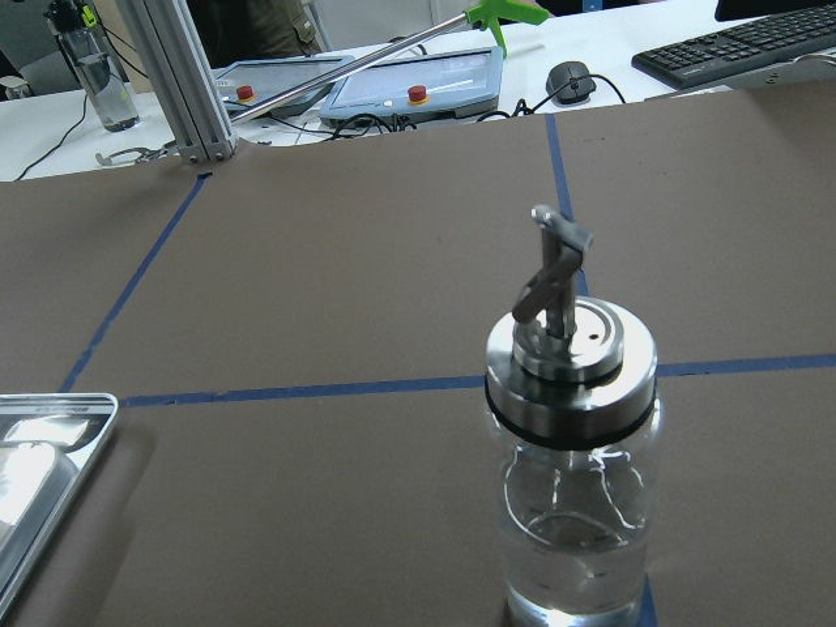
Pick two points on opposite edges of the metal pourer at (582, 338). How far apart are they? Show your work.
Real size ~ 4.4 cm
Opposite edges: (509, 313), (655, 363)
Size in the image = sqrt((655 - 509)**2 + (363 - 313)**2) = 154 px
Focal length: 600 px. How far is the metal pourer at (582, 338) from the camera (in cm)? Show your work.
Depth = focal length * real size / size in the image = 600 * 4.4 / 154 = 17.1 cm
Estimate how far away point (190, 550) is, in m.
0.338
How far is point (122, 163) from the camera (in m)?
1.037
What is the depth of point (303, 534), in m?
0.335
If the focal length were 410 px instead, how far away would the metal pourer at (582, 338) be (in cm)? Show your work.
Depth = focal length * real size / size in the image = 410 * 4.4 / 154 = 11.7 cm
